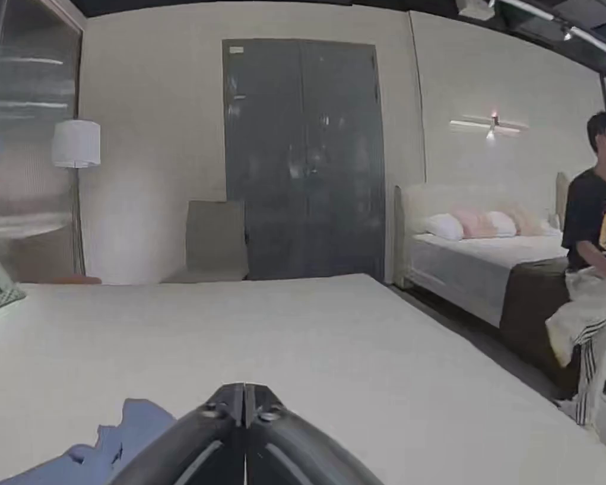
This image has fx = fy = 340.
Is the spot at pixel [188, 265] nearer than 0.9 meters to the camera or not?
no
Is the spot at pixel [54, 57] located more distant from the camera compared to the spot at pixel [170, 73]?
no
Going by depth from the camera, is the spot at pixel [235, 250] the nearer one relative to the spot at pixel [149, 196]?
yes
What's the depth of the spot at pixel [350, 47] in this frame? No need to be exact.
Close to 2.8 meters.
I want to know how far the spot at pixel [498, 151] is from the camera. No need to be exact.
The spot at pixel [498, 151] sits about 3.2 meters away.
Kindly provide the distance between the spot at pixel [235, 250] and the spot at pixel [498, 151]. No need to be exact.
My estimate is 3.0 meters.
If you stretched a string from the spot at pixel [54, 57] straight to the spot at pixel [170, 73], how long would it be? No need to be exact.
Around 1.1 meters.
